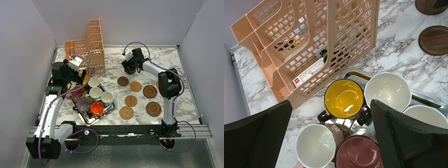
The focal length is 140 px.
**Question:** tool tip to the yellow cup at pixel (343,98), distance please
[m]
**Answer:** 0.231 m.

